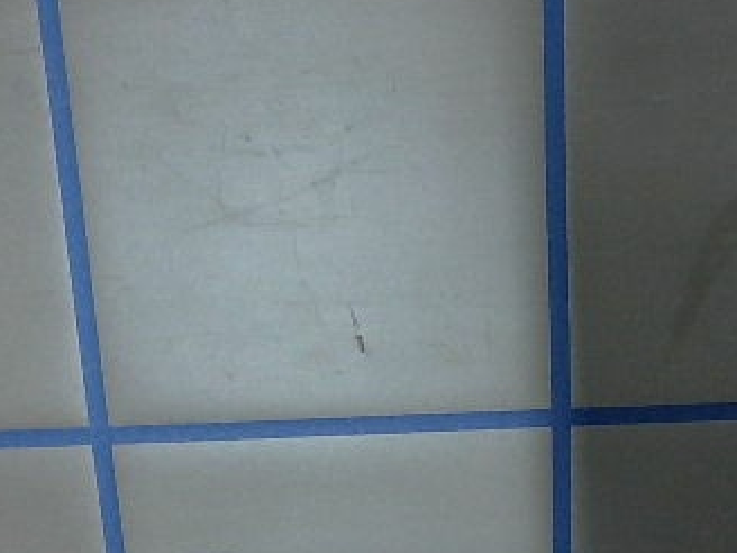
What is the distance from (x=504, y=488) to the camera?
557 millimetres

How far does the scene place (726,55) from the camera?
1.583 feet

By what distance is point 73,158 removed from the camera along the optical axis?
52.5 centimetres

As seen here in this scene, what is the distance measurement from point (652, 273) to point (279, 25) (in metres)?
0.22

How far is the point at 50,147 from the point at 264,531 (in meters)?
0.23

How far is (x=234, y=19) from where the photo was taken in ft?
1.64

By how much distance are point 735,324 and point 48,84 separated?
0.36m

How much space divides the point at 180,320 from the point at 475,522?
0.618 ft

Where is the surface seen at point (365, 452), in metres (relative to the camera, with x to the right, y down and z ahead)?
(-0.001, 0.092, 0.558)

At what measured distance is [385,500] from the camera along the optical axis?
0.56 metres

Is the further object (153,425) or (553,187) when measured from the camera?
(153,425)

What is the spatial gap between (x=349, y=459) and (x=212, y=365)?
8.7cm

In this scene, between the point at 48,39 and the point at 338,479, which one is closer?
the point at 48,39

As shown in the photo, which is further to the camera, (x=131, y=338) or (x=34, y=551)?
(x=34, y=551)

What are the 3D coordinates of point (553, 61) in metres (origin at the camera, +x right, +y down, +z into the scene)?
(0.089, -0.103, 0.491)

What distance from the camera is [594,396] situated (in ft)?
1.77

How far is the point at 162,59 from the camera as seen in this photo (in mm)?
507

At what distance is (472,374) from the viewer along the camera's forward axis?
0.54m

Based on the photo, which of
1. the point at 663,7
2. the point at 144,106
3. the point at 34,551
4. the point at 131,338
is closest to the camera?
the point at 663,7

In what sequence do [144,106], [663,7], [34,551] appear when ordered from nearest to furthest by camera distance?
[663,7] < [144,106] < [34,551]

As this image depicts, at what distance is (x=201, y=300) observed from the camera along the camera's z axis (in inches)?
21.29

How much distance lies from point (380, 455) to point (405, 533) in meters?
0.05

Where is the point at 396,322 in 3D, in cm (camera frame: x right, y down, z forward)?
(1.5, 2.3, 53.6)
